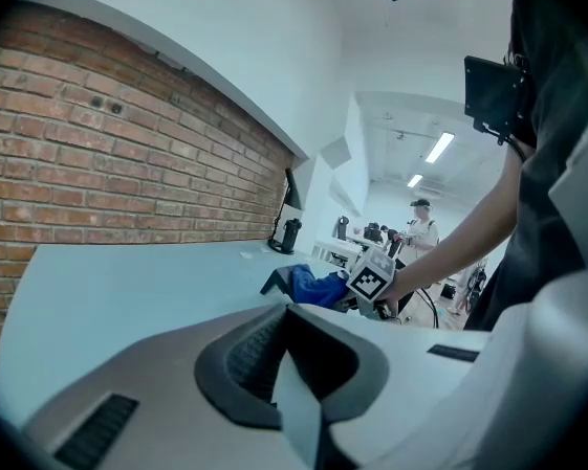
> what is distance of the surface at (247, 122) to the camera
67.6 cm.
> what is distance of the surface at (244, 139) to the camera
70.3 cm.
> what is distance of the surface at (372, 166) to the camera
472.9 cm.
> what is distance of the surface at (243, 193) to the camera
82.6 cm.
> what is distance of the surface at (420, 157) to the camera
326.2 cm.
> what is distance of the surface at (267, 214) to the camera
107.4 cm.
